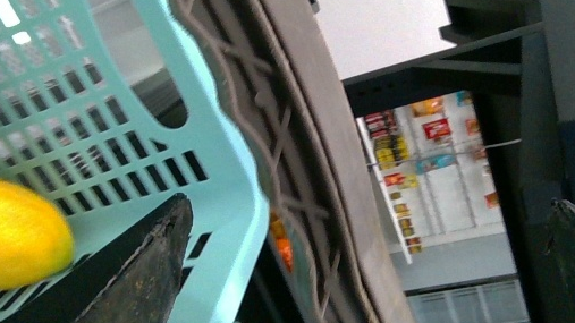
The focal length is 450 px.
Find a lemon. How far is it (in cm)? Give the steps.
Pixel: (7, 237)
Endpoints: (20, 185), (20, 287)
Size in pixels = 287 - 185 = 102 px
Physical size: about 6.3 cm
Depth = focal length * physical size / size in pixels = 450 * 6.3 / 102 = 27.8 cm
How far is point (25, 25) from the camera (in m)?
0.279
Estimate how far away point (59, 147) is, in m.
0.309
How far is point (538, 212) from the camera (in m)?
0.301
